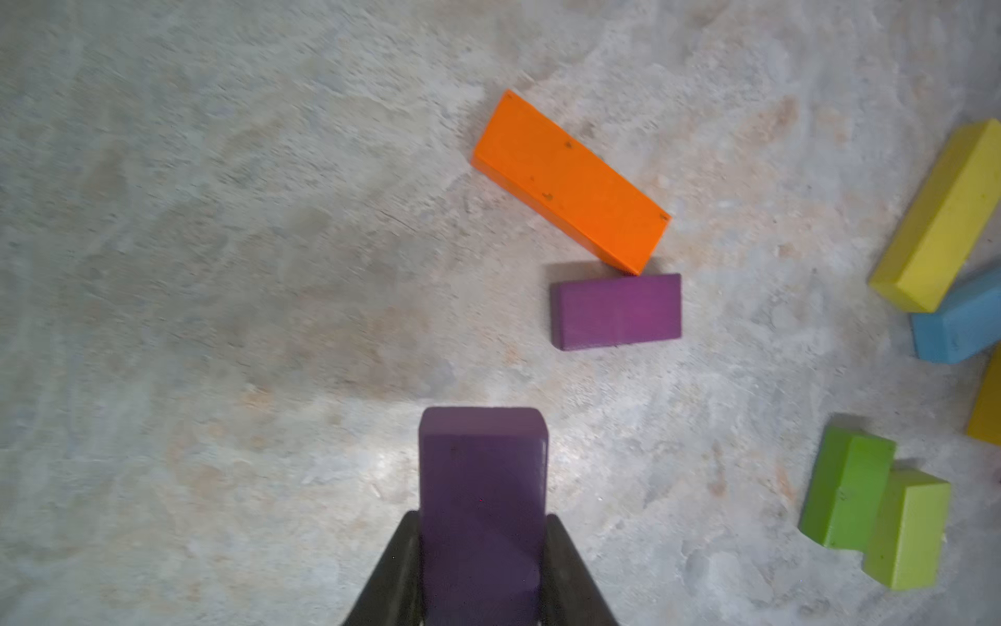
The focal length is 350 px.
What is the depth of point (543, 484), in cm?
7.7
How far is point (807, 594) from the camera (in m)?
0.206
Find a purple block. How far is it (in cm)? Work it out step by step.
Position in the image: (485, 448)
Edge pixels: (420, 516), (544, 516)
Size in the image = 544 - 420 = 124 px
Physical size ~ 2.7 cm
Distance from the camera = focal length * physical size / size in the image = 350 * 2.7 / 124 = 7.6 cm
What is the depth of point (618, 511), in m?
0.181
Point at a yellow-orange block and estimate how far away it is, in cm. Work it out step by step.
Position in the image: (526, 153)
Edge pixels: (488, 125), (654, 248)
Size in the image = sqrt((654 - 488)**2 + (248 - 125)**2) = 207 px
Physical size ~ 8.6 cm
Distance from the camera = focal length * physical size / size in the image = 350 * 8.6 / 207 = 14.5 cm
